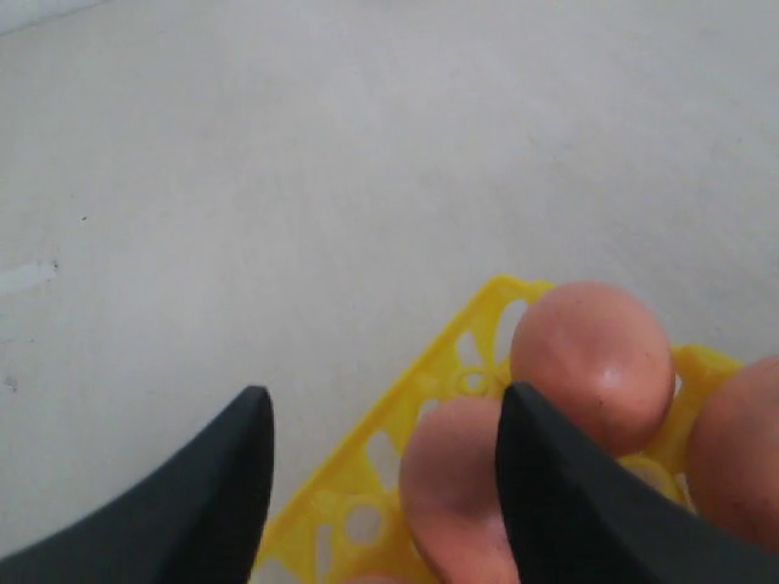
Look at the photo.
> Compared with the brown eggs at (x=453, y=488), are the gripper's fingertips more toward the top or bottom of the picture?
The gripper's fingertips are closer to the top edge than the brown eggs at (x=453, y=488).
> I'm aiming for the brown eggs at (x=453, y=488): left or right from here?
Right, as far as I can tell.
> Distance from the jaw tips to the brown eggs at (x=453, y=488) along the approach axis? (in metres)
About 0.009 metres along the axis.
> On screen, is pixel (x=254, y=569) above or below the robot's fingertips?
Pixel (x=254, y=569) appears below the robot's fingertips in the picture.
